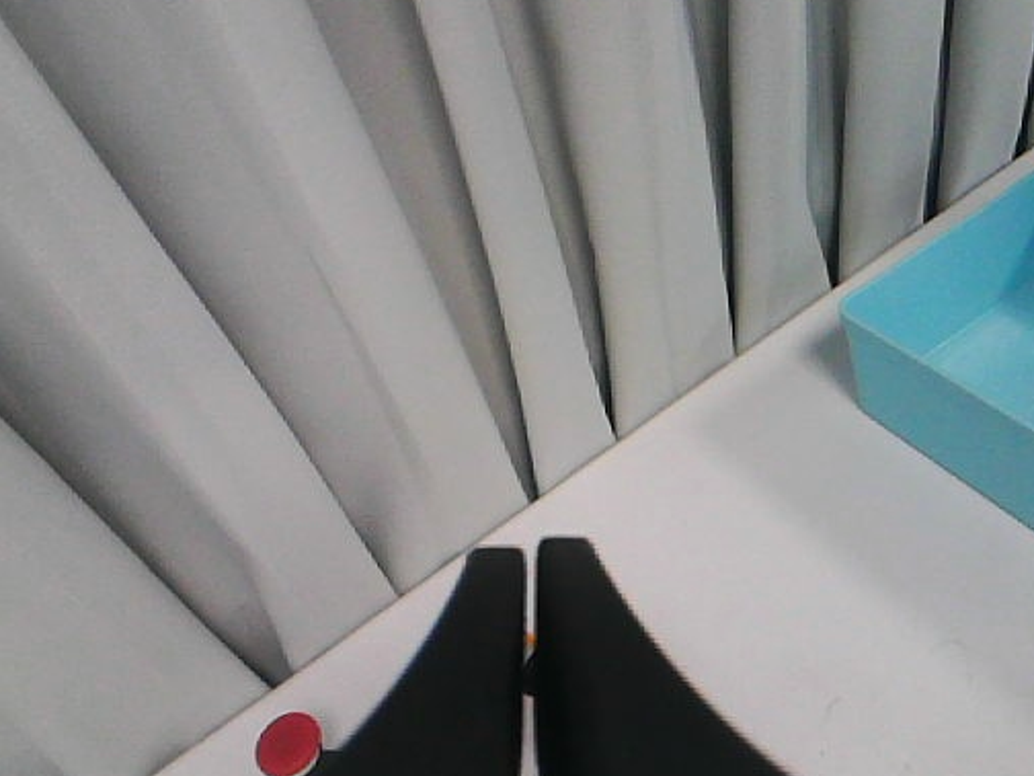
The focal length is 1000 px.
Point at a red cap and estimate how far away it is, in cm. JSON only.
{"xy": [290, 746], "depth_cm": 56.8}
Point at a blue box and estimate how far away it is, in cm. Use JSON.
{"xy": [996, 343], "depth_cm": 75.0}
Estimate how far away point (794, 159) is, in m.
0.705
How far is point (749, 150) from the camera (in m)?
0.689
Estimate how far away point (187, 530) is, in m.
0.589
